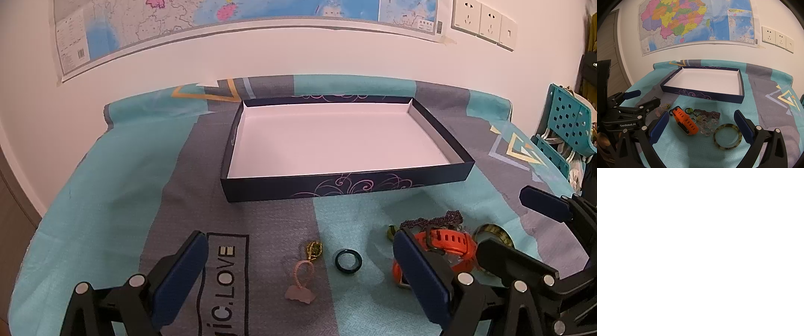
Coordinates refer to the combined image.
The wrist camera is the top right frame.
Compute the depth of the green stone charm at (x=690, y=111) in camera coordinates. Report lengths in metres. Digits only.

0.206

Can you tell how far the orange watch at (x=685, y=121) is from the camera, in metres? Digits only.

0.130

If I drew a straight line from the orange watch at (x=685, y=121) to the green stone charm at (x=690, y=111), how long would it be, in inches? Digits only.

3.0

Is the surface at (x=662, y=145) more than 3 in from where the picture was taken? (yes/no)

yes

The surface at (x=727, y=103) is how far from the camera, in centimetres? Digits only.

22.4

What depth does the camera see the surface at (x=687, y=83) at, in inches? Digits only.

12.9

